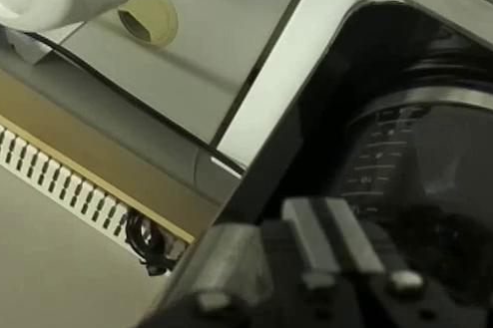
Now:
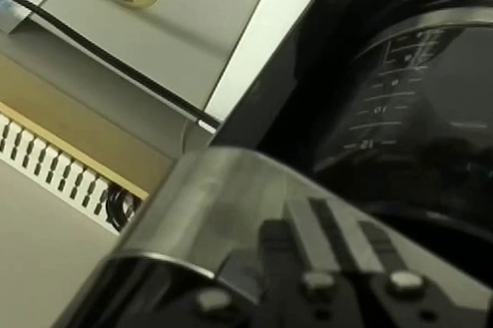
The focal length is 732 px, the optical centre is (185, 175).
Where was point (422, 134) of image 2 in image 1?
[401, 201]
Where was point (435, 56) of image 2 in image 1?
[413, 132]
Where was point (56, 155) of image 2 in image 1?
[80, 181]
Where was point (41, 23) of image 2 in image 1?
[63, 57]
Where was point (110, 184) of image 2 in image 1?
[129, 209]
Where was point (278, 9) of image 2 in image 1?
[284, 65]
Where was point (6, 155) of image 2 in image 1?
[33, 180]
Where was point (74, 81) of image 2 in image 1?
[94, 112]
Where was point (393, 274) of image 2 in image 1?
on the gripper
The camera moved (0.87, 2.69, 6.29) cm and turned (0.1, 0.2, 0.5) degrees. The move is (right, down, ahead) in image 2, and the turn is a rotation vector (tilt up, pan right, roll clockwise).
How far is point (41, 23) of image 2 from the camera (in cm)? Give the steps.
In image 1: (63, 57)
Lens distortion: small
Corrected for the turn = (63, 57) rotated by (-0.1, -0.2, -0.5) degrees = (59, 59)
Parallax in y = 59 - 23 = 36 px
Pixels from centre = 59 - 175 = -116 px
Depth = (focal length · move down - pixels from centre · move ahead) / parallax = (732 · 2.69 - (-116) · 6.29) / 36 = (1969.08 - (-729.64)) / 36 = 2698.72 / 36 = 75.0 cm
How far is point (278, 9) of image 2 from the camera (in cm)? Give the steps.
In image 1: (284, 65)
Lens distortion: small
Corrected for the turn = (284, 65) rotated by (-0.1, -0.2, -0.5) degrees = (280, 66)
Parallax in y = 66 - 9 = 57 px
Pixels from centre = 66 - 175 = -109 px
Depth = (focal length · move down - pixels from centre · move ahead) / parallax = (732 · 2.69 - (-109) · 6.29) / 57 = (1969.08 - (-685.61)) / 57 = 2654.69 / 57 = 46.6 cm
